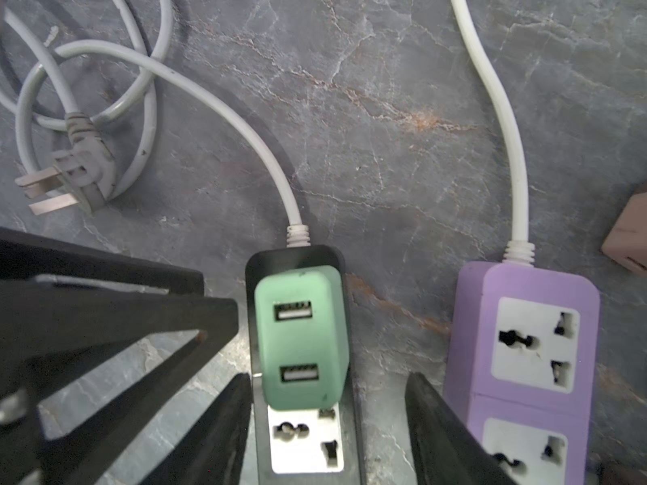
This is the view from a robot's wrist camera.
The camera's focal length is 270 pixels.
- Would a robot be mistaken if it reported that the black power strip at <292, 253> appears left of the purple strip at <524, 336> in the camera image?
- no
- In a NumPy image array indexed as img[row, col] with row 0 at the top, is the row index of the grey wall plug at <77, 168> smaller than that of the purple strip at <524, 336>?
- yes
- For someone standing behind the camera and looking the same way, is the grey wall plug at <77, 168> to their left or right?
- left
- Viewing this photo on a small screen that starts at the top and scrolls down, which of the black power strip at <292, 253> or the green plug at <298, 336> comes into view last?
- the green plug
